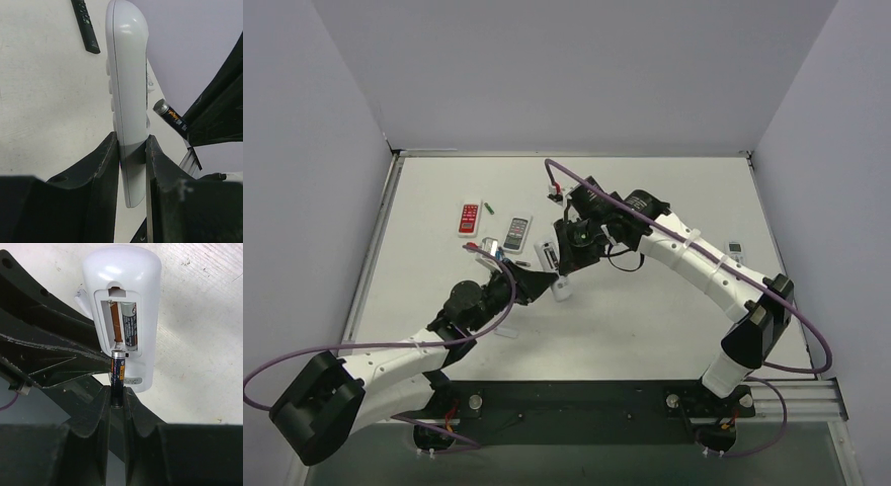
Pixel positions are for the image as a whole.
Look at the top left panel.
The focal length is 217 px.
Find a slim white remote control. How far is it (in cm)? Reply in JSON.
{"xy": [126, 84], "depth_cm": 10.5}
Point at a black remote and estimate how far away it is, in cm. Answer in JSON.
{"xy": [85, 21], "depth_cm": 47.3}
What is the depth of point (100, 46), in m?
0.516
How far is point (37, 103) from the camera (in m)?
0.308
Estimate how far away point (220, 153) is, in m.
0.764
